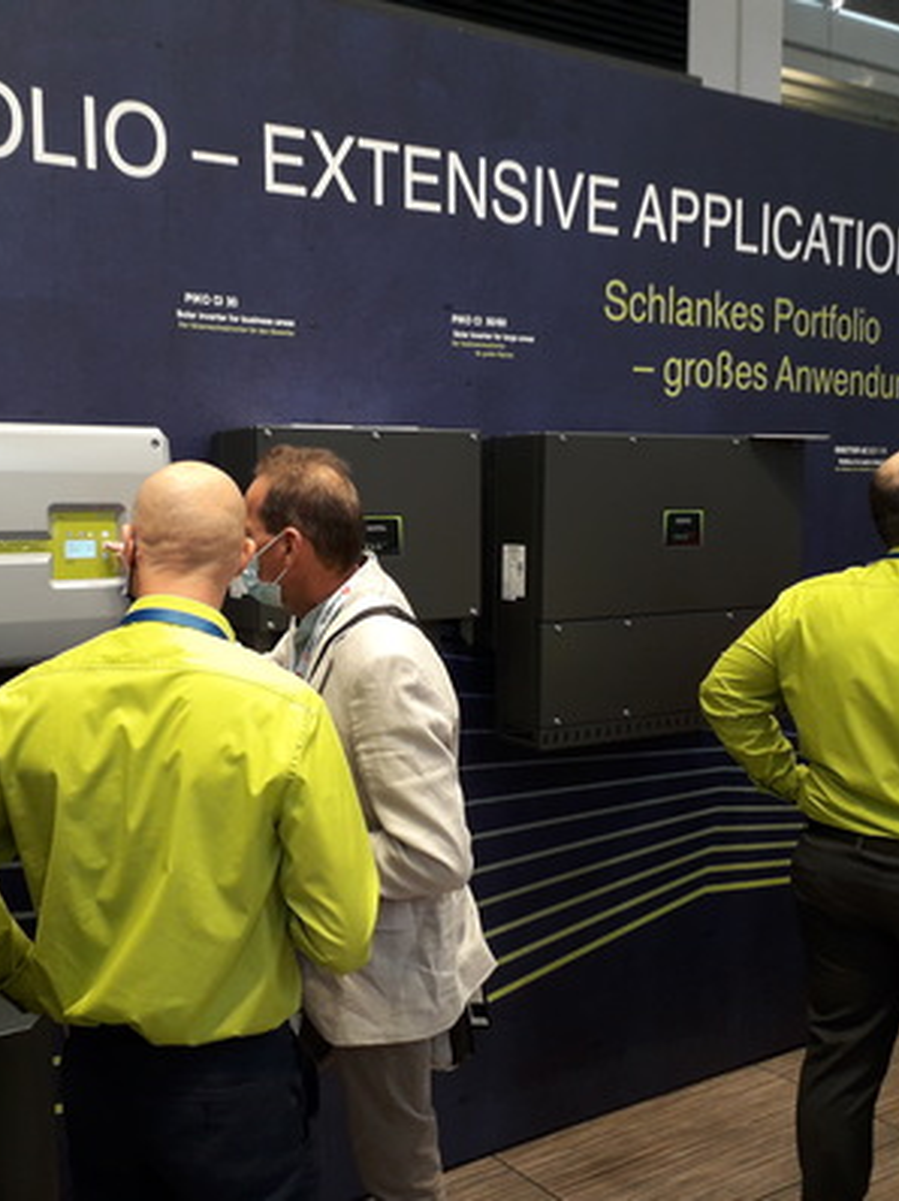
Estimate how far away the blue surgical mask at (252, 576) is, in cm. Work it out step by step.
Edge pixels: (277, 535), (277, 608)
True size ~ 11.8 cm
Size in the image = 608 - 535 = 73 px
Focal length ~ 1250 px
Distance = focal length * true size / size in the image = 1250 * 11.8 / 73 = 202.1 cm
